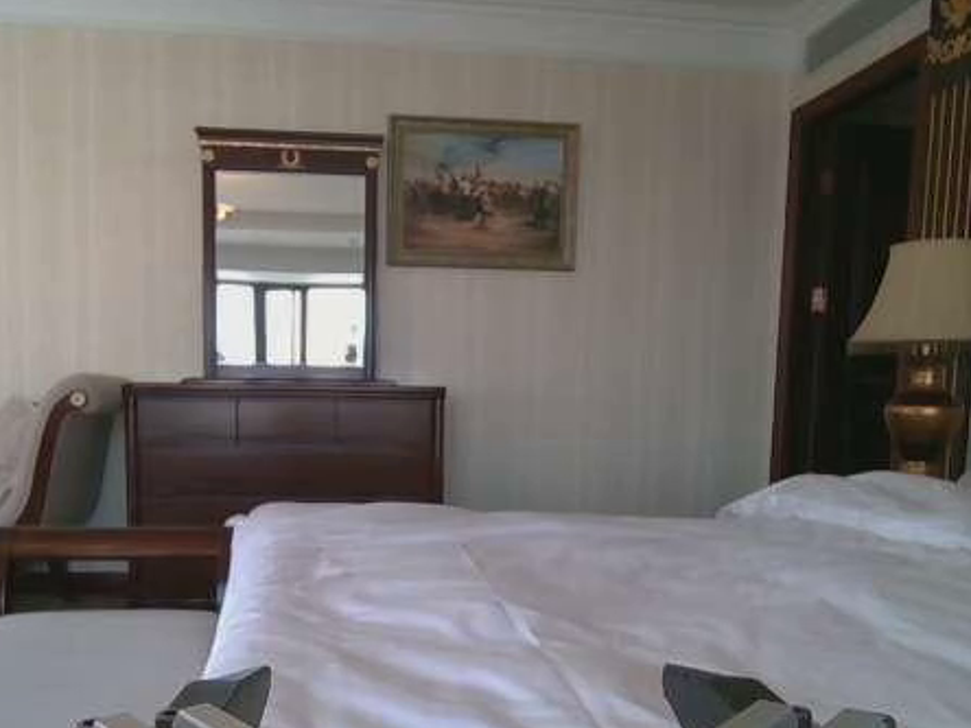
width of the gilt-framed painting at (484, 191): 78.5 cm
